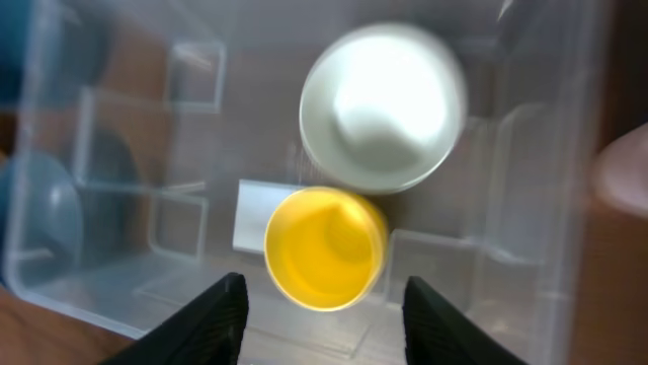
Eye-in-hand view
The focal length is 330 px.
Given 580 millimeters, is the surface at column 483, row 18 nearer the camera than that? (yes/no) -> Yes.
Please tell me the depth of the surface at column 536, row 336 as seen from the camera. Use millimetres. Number only. -> 156
What's the 3D distance the surface at column 483, row 18 to the surface at column 536, row 336, in millimetres? Number only. -> 253
Please give distance of the surface at column 418, row 56 from the surface at column 37, row 335. Use millimetres. Number only. -> 589
Does the camera see the surface at column 418, row 56 at a greater distance than the surface at column 170, row 181? (yes/no) -> No.
what depth is the surface at column 37, row 335 at
Use millimetres. Number only. -> 448
Which is the more distant of the surface at column 623, row 271 and the surface at column 315, row 336? -> surface at column 315, row 336
